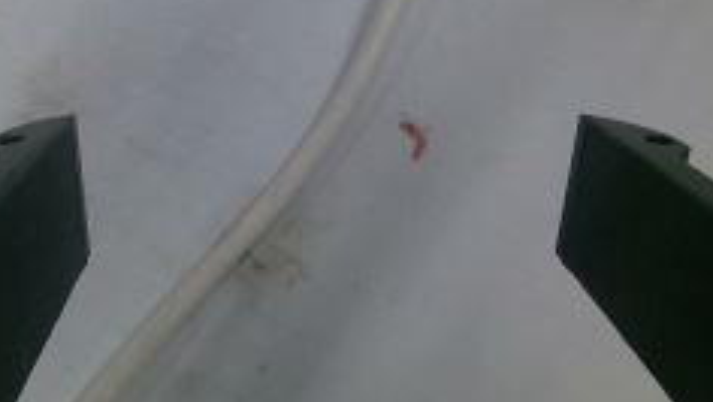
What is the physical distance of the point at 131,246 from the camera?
0.179 m

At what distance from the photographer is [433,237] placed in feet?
0.613

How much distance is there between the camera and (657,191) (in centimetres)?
9.4

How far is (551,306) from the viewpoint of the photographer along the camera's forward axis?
19.0cm

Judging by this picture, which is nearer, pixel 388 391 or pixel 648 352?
pixel 648 352

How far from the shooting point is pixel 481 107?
18.8 cm

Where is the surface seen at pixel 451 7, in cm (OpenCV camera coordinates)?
(2.7, -5.5, 18.7)

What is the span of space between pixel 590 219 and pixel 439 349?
0.274 feet

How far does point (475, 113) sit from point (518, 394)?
0.253 feet

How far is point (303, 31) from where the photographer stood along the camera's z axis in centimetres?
18.4

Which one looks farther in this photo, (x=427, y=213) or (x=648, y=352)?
(x=427, y=213)

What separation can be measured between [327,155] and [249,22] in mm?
44

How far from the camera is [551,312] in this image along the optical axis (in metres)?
0.190

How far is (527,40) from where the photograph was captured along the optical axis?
0.189m

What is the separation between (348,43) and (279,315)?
79mm

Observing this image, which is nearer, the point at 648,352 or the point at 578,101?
the point at 648,352

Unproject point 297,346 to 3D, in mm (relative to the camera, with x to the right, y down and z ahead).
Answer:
(-17, 40, 184)

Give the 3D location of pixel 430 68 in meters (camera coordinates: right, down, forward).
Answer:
(0.020, -0.038, 0.187)

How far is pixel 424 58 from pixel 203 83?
63 mm

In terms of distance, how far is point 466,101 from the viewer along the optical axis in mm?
188

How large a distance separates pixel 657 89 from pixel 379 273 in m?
0.093
